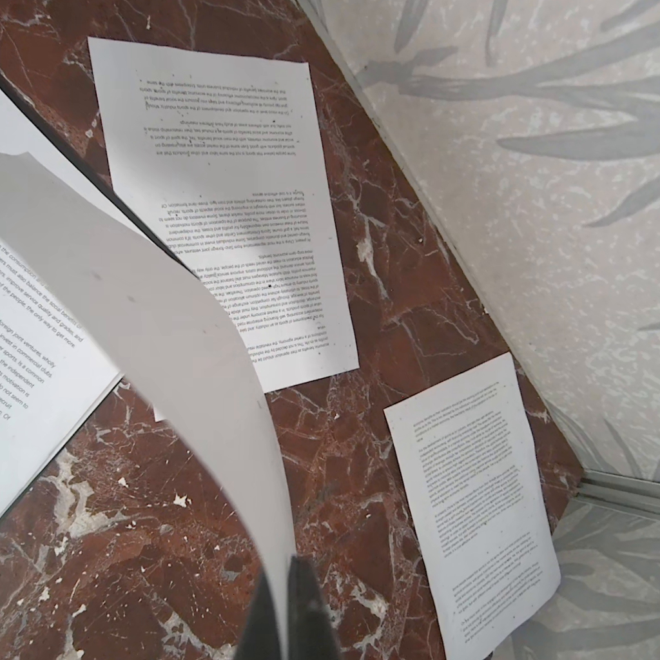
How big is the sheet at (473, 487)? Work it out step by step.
Actual span ≈ 29.6 cm
Edges: (447, 380), (510, 632)
Apparent span = √((510 − 447)² + (632 − 380)²) = 260 px
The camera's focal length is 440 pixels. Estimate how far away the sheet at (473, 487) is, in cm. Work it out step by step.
Distance from the camera = focal length × actual span / apparent span = 440 × 29.6 / 260 = 50.1 cm
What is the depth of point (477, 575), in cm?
50.5
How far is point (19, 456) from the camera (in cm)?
31.2
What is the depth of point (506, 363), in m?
0.55
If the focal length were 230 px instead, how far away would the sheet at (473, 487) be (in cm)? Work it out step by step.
Distance from the camera = focal length × actual span / apparent span = 230 × 29.6 / 260 = 26.2 cm
